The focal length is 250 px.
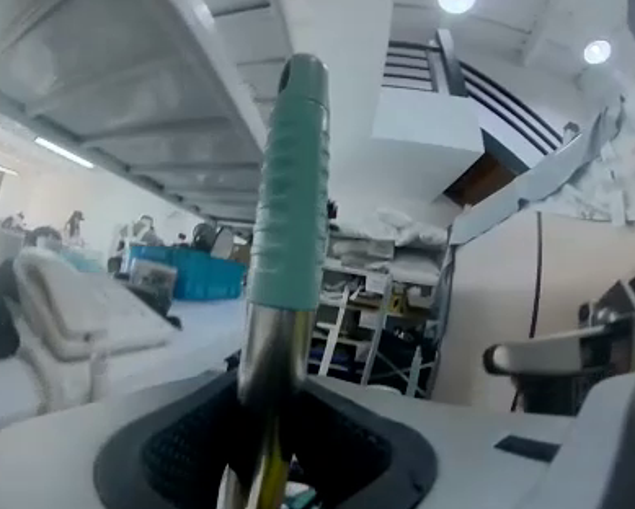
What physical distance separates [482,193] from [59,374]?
3639mm

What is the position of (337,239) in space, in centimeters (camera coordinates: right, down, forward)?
(23.9, -18.6, 301.0)

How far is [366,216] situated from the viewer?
2.929 meters

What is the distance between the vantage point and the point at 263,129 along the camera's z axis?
45.1 cm

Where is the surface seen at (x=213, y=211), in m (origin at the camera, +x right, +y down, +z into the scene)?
(-0.551, -0.233, 1.219)

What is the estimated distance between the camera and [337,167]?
2.755 meters

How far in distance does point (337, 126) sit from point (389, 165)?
789mm

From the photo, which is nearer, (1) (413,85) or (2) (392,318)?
(1) (413,85)

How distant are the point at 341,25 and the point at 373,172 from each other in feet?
5.709

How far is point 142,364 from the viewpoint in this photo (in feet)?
0.661

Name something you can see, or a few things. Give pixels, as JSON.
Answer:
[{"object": "upright mop handle", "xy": [289, 194]}]

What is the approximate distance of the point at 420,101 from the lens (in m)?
2.086

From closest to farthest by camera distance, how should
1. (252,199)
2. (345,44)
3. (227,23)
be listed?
(227,23) → (252,199) → (345,44)

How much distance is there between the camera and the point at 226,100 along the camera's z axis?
311mm

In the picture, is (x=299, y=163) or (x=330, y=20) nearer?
(x=299, y=163)

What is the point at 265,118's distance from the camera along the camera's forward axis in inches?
40.12

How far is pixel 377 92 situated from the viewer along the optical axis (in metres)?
1.573

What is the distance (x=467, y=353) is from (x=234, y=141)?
166.3cm
